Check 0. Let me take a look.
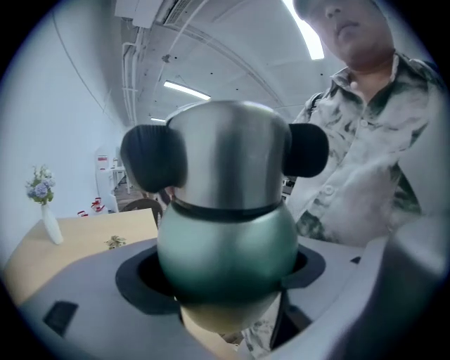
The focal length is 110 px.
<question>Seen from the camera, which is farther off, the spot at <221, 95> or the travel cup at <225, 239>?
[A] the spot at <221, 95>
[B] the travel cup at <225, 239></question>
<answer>A</answer>
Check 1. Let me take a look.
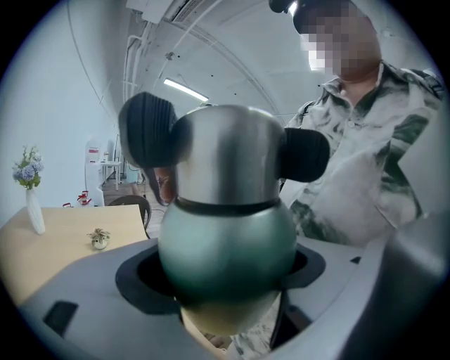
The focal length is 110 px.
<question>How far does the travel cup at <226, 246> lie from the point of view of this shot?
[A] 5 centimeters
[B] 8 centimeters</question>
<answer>A</answer>
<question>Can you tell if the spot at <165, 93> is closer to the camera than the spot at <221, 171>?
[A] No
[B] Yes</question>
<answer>A</answer>
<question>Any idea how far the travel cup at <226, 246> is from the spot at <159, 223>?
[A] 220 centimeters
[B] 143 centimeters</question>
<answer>A</answer>
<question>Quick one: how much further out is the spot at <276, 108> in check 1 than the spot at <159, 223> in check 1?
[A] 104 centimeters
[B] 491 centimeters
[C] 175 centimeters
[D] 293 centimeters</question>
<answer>C</answer>
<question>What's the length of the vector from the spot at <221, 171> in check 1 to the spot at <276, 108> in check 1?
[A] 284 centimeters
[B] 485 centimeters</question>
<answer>B</answer>
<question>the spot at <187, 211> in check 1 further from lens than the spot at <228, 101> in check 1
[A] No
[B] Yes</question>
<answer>A</answer>
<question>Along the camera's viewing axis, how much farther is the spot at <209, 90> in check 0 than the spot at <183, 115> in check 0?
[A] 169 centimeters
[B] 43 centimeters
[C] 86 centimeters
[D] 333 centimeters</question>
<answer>D</answer>
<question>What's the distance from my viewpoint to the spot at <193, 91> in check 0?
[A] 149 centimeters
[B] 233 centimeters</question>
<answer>B</answer>
